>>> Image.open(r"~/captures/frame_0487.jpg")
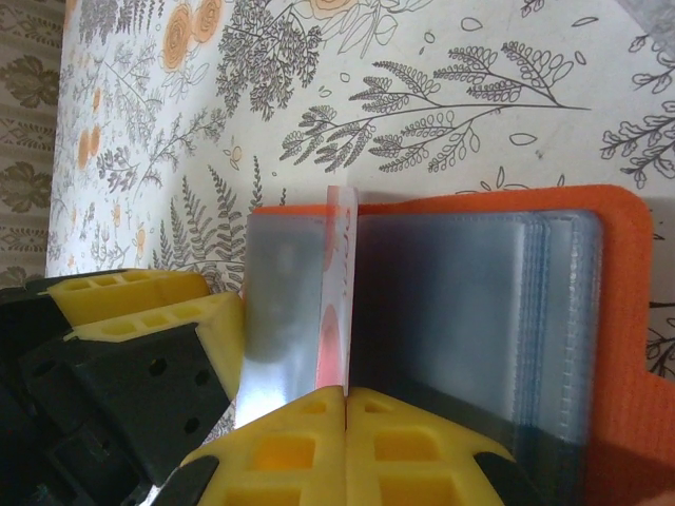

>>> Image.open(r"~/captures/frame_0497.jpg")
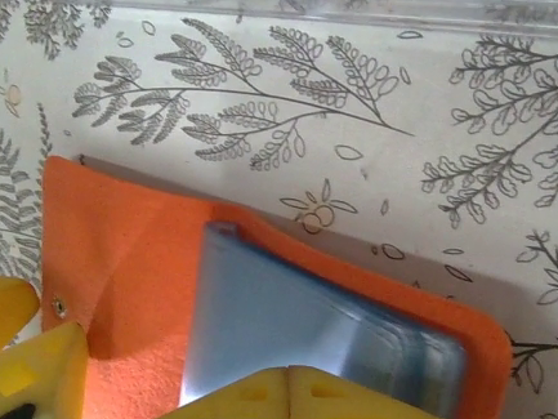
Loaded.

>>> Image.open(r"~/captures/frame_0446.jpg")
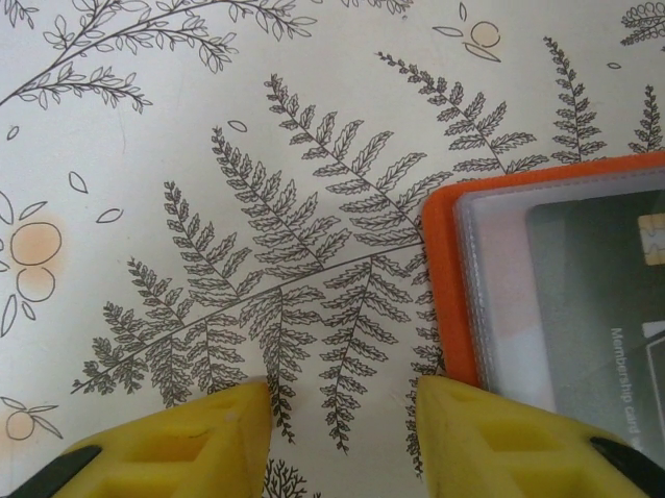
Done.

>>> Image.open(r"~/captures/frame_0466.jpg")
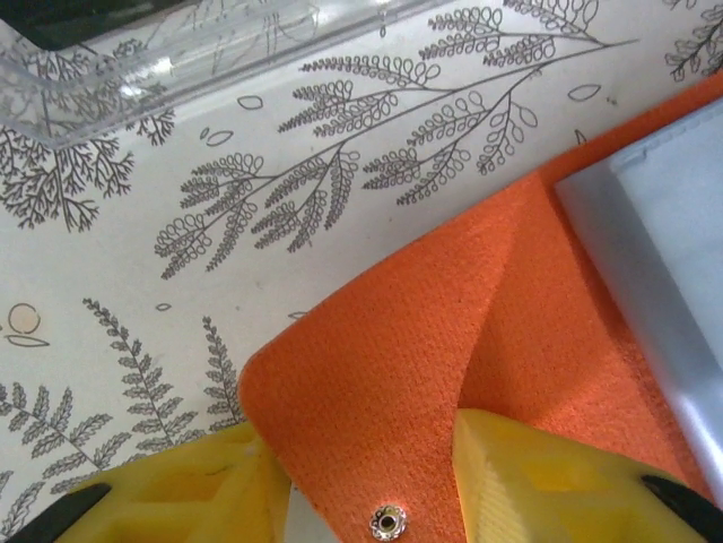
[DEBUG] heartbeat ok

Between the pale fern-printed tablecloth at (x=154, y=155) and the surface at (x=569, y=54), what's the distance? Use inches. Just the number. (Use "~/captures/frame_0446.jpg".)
4.3

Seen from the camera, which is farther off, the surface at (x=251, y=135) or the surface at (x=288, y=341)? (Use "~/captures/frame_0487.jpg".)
surface at (x=251, y=135)

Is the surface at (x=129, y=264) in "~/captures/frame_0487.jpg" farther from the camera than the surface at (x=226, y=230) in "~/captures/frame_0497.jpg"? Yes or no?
yes

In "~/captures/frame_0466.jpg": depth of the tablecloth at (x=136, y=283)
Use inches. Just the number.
3.9

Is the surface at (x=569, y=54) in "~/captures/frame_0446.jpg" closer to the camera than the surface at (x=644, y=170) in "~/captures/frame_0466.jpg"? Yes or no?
no

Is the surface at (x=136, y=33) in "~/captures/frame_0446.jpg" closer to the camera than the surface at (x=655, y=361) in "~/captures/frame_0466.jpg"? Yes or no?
no

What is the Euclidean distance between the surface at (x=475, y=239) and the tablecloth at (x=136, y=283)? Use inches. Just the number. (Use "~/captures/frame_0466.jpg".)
3.0

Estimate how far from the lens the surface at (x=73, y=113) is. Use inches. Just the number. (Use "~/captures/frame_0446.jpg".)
4.1

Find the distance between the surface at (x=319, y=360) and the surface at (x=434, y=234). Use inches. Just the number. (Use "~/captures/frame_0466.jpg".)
1.4

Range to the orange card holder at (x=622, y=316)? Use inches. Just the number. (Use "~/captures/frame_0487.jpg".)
2.7

